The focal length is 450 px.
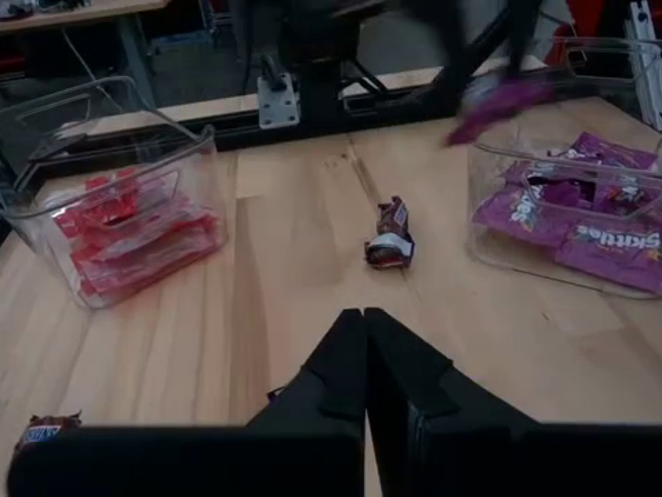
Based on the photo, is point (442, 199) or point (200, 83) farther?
point (200, 83)

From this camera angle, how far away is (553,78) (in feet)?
2.006

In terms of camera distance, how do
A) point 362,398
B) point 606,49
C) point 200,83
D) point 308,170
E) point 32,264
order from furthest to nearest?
point 200,83 → point 606,49 → point 308,170 → point 32,264 → point 362,398

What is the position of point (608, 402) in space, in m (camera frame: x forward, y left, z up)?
(0.267, -0.164, -0.091)

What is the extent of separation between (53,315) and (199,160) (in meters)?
0.178

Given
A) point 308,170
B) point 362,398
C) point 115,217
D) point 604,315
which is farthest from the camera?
point 308,170

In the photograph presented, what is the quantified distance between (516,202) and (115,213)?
0.308 m

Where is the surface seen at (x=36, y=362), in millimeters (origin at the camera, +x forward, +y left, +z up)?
(323, 221, -85)

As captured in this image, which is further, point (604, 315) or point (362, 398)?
point (604, 315)

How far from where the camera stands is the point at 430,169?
0.488 metres

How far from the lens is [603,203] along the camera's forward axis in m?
0.320

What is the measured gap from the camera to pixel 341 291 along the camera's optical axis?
0.356 meters

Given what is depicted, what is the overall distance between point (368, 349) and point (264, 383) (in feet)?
0.753

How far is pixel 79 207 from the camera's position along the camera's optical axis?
324mm

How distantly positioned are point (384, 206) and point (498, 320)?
0.144 metres

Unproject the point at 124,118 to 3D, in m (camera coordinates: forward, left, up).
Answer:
(0.656, 0.309, 0.195)

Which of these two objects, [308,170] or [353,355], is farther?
[308,170]

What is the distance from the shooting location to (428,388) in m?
0.067

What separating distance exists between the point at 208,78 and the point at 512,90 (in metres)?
3.029

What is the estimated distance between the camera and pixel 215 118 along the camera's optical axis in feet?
2.016

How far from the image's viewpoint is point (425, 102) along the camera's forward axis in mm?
570

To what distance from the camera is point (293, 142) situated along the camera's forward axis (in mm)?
564

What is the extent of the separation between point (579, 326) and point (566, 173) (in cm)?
10.5
